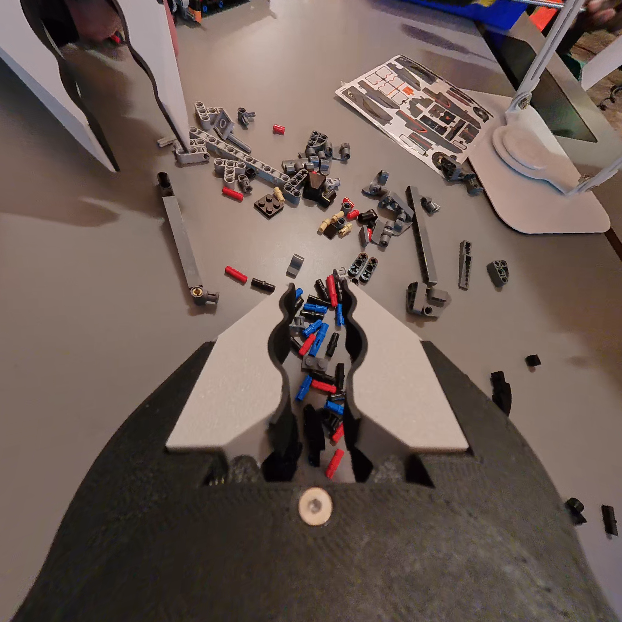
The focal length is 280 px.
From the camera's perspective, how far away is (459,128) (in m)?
0.321

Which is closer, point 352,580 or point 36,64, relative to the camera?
point 352,580

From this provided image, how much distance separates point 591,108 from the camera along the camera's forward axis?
0.442m

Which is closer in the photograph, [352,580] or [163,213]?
[352,580]

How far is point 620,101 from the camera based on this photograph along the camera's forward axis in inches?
103.13

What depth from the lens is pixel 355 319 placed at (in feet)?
0.339

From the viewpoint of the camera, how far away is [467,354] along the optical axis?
0.208 meters

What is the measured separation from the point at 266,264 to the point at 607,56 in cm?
287.2

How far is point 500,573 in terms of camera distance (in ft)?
0.135

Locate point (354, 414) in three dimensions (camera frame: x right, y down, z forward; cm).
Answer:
(1.1, 2.6, 7.0)

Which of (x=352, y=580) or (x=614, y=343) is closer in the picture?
(x=352, y=580)

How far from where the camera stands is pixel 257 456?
0.232 ft

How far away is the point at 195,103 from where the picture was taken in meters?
0.236

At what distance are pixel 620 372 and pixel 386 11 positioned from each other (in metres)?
0.540

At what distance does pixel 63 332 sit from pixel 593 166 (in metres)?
0.594

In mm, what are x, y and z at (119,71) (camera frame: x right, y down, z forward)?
(-159, -200, 241)

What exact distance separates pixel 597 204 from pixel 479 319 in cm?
26.4

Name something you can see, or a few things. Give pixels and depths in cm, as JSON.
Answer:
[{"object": "glossy sticker sheet", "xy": [415, 110], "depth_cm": 31.8}, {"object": "bench", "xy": [92, 339], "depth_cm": 15.8}]
